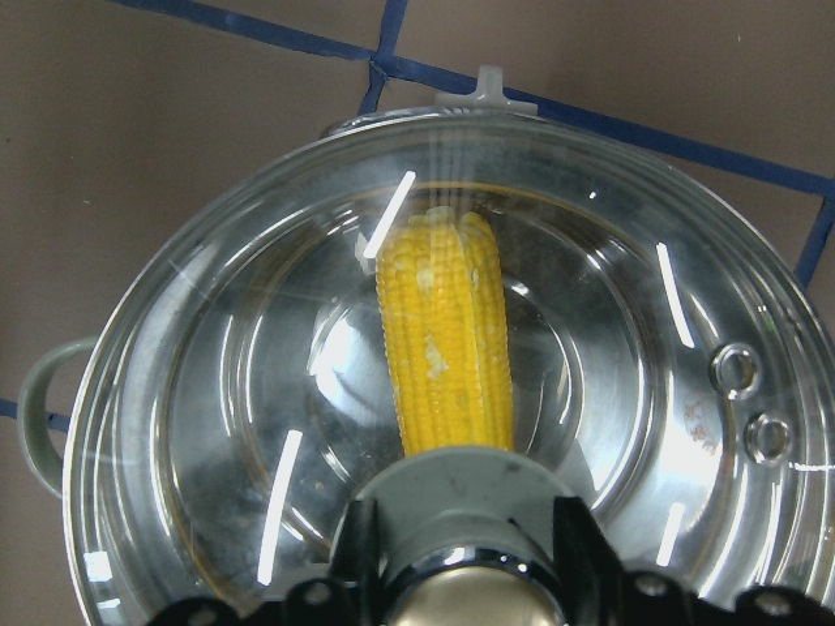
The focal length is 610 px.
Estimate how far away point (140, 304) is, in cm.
18.8
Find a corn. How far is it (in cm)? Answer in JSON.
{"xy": [444, 339], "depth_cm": 23.6}
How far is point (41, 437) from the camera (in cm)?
22.5
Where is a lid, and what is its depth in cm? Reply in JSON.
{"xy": [626, 327], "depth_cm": 25.7}
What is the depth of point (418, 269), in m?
0.231
